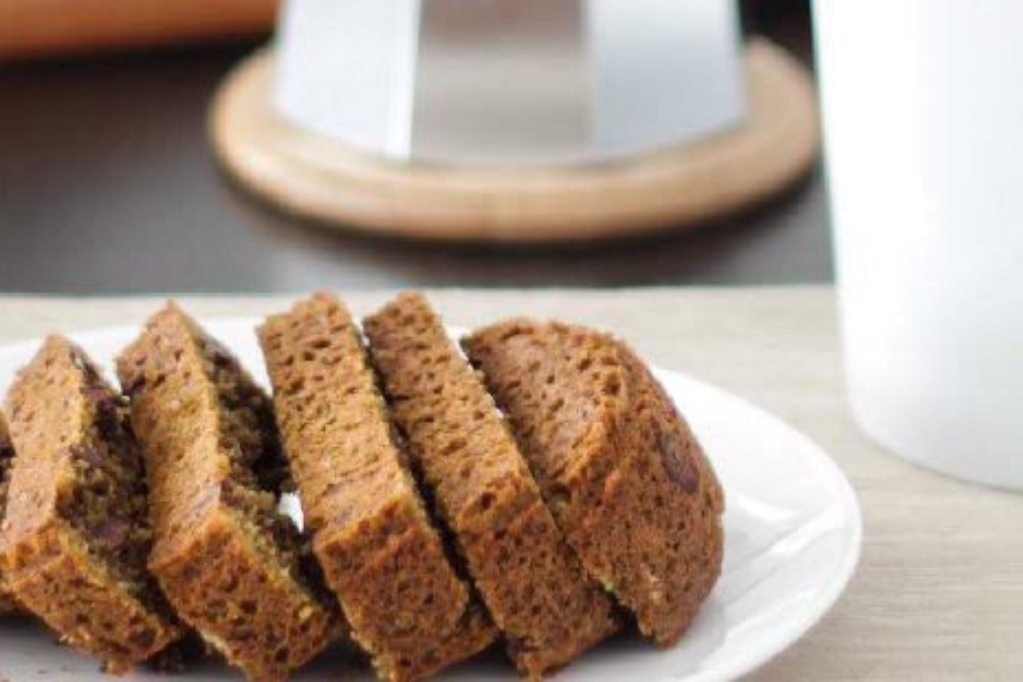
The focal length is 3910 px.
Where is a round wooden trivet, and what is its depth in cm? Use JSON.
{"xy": [522, 190], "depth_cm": 82.3}
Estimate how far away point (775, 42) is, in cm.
93.1
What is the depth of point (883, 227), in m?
0.691
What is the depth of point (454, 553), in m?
0.614
